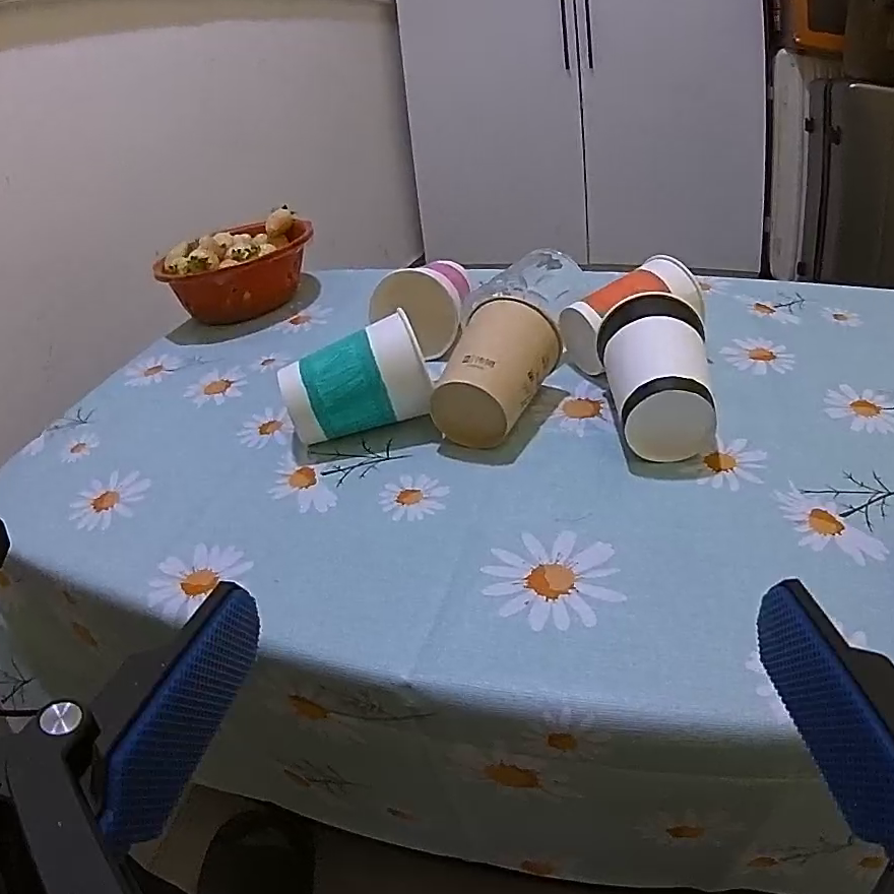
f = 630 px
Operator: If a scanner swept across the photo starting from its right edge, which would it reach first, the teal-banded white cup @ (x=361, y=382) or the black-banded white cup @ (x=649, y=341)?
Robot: The black-banded white cup
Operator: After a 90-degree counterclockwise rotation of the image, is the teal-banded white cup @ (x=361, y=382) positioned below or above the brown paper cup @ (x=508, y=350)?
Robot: Below
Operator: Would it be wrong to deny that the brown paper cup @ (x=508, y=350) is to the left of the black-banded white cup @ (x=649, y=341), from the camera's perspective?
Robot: Yes
